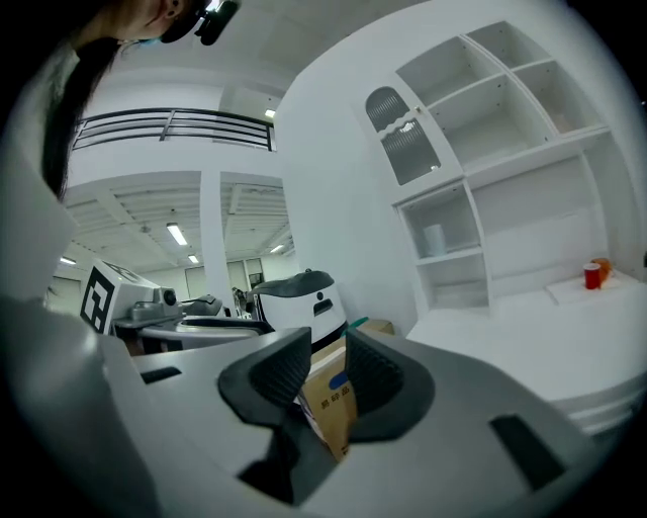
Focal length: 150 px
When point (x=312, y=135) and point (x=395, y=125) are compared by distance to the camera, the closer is point (x=395, y=125).
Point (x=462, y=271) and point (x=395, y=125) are 72 centimetres apart.
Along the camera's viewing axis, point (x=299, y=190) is 161 centimetres out.
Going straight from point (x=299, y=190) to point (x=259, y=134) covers 168 centimetres.
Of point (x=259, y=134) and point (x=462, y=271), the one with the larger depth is point (x=259, y=134).
